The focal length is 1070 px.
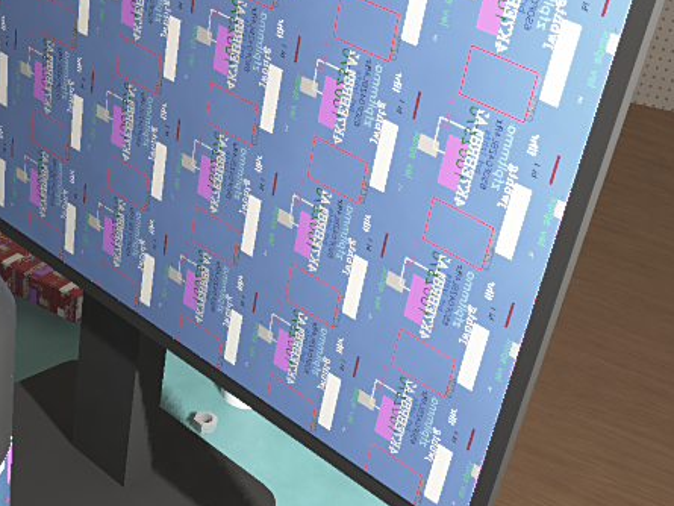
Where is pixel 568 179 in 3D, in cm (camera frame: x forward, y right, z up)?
(43.0, 9.3, 2.9)

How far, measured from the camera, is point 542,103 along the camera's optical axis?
428mm

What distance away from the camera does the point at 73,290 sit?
0.89 meters

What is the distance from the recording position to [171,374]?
857mm

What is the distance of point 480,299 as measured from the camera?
475mm

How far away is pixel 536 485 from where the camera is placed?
6.475 ft

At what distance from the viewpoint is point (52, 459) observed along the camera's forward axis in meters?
0.73

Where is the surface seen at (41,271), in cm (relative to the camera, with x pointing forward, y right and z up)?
(90.5, -24.8, -1.6)

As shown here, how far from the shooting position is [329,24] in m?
0.49

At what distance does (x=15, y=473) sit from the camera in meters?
0.72

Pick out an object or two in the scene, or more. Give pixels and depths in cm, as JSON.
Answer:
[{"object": "monitor", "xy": [265, 134], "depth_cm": 53.1}]
